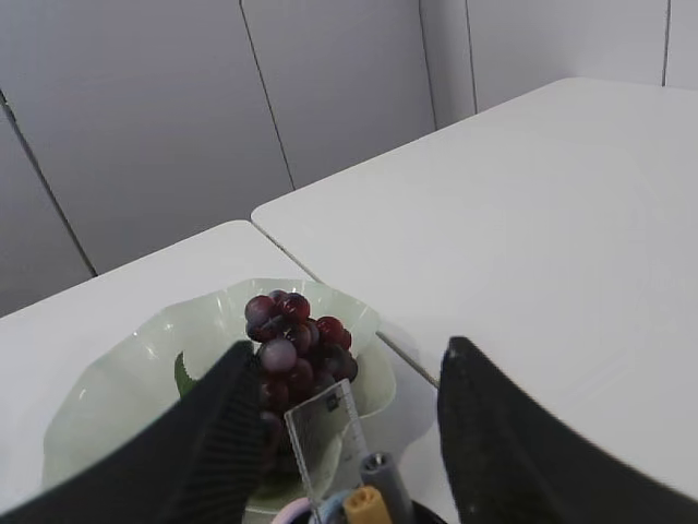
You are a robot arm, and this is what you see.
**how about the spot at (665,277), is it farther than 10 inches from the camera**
yes

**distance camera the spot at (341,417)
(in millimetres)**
about 187 millimetres

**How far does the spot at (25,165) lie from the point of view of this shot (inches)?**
about 35.5 inches

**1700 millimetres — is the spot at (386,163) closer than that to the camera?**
yes

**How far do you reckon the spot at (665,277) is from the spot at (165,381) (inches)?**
about 15.7 inches

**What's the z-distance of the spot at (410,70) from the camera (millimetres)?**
about 1262 millimetres

